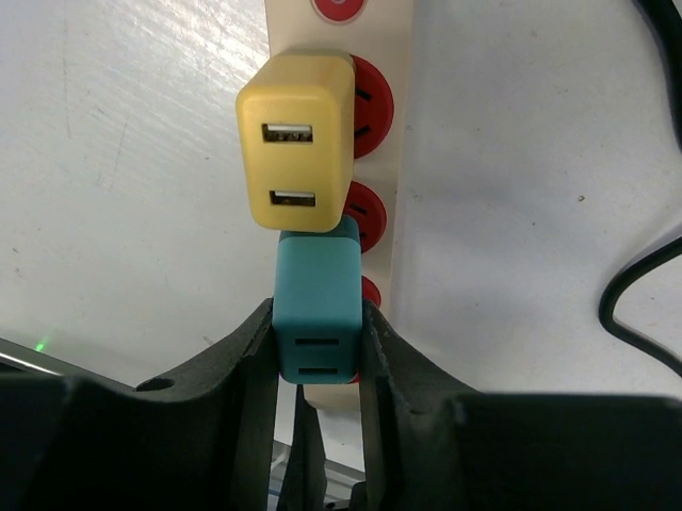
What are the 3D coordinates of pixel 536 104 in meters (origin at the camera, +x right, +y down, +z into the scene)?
(0.079, -0.062, 0.166)

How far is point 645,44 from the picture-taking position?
0.493 ft

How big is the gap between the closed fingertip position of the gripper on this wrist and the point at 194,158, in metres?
0.096

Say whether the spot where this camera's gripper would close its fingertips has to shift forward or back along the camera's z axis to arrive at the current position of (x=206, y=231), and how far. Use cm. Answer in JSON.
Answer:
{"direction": "forward", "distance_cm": 6.5}

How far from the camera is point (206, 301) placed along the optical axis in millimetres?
246

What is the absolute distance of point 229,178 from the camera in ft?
0.640

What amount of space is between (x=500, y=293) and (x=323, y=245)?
13.7cm

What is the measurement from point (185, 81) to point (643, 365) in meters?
0.301

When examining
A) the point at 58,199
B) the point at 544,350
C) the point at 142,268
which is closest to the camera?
the point at 58,199

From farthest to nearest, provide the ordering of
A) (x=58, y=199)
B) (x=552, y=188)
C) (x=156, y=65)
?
(x=58, y=199), (x=552, y=188), (x=156, y=65)

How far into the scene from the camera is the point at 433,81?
163 mm

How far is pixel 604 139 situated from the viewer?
0.567 feet

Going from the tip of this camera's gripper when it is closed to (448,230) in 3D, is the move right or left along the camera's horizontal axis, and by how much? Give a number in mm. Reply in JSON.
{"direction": "right", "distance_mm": 59}

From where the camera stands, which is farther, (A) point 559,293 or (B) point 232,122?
(A) point 559,293

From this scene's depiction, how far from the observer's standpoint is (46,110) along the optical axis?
0.591 ft

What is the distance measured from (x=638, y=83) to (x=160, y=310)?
26.3cm

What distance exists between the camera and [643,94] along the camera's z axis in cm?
16.1

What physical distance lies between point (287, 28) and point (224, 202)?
0.097m

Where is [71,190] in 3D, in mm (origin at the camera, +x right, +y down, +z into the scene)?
(-132, -34, 204)

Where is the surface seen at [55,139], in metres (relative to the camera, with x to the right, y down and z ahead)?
(-0.130, -0.054, 0.189)

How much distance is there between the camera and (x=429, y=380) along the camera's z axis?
0.079m

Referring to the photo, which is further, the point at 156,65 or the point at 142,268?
the point at 142,268

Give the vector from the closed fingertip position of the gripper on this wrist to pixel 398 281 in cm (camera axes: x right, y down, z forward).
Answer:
(3.8, -0.5, 7.8)

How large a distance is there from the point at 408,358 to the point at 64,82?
0.180 meters

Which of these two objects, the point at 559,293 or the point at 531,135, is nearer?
the point at 531,135

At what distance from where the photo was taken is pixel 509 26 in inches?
5.89

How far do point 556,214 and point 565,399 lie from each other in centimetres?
18.5
